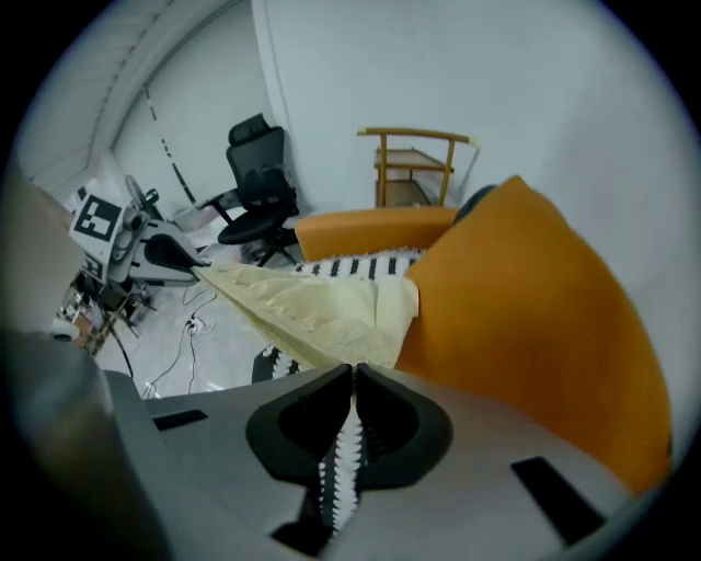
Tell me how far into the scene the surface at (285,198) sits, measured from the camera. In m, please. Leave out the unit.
1.08
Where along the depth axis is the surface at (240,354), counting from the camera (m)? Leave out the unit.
0.87
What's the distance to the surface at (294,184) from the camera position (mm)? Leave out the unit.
1366
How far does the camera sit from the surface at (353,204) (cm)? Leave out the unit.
145
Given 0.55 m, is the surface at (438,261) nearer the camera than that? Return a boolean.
True
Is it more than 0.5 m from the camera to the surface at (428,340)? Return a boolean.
False
